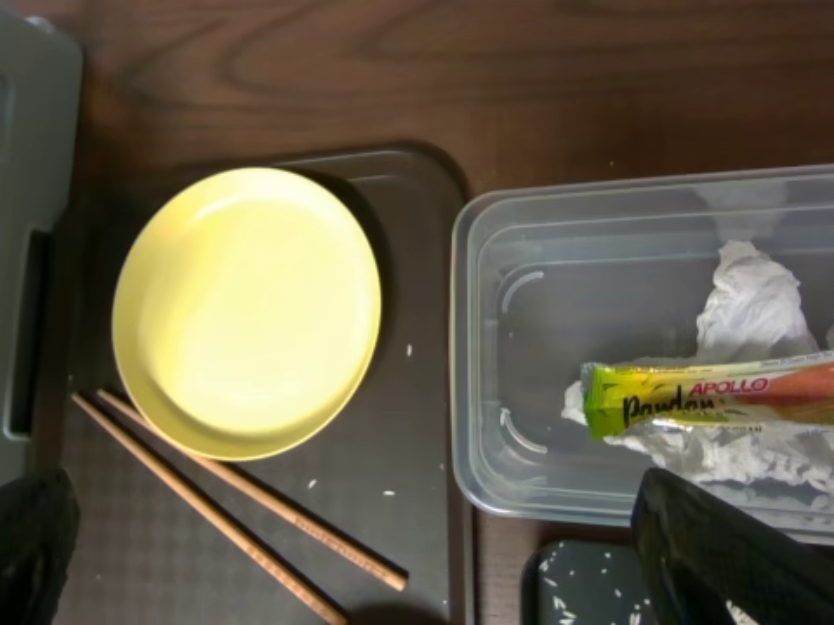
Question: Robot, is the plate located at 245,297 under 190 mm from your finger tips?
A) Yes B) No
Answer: B)

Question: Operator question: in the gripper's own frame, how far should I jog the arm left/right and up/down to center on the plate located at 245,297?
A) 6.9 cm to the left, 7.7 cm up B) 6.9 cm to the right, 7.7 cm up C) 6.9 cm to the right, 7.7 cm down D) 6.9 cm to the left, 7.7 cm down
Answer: D)

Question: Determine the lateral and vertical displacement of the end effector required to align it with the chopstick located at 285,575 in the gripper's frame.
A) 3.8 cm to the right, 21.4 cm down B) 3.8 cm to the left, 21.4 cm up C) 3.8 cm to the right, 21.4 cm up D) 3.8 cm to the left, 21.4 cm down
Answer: D)

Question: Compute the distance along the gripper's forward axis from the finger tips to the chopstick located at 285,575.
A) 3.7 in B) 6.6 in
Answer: B)

